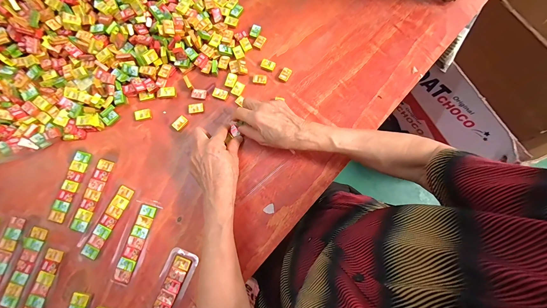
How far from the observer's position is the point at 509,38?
0.800m

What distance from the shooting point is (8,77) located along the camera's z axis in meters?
0.413

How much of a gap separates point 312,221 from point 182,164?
281 mm

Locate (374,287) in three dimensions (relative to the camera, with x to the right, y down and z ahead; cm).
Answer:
(11.4, 15.0, 25.9)

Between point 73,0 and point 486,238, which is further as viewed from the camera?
point 73,0

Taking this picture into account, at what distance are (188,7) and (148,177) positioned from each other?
32.8cm

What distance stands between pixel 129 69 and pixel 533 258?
21.75 inches

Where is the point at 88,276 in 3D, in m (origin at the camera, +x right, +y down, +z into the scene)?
(-0.291, 0.193, 0.363)

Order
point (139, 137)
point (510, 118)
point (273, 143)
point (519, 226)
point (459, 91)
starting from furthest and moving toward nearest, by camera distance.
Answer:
point (510, 118), point (459, 91), point (139, 137), point (273, 143), point (519, 226)

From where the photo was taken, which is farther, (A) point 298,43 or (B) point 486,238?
(A) point 298,43

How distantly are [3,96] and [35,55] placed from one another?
89 millimetres

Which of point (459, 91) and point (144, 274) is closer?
point (144, 274)

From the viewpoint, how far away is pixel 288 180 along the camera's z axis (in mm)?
397

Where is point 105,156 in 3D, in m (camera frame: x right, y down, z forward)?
(-0.293, 0.005, 0.402)

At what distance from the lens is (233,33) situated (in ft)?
1.458

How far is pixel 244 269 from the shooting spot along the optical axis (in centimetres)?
36.6

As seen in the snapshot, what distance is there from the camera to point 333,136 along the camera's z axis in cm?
34.6

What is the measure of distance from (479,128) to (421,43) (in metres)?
0.517

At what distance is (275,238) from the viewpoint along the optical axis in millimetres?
378

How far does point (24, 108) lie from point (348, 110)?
56.7 centimetres

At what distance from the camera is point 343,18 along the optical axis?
463mm

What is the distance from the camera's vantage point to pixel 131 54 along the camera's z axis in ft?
1.360

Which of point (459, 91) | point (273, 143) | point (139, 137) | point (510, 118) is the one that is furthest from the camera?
point (510, 118)
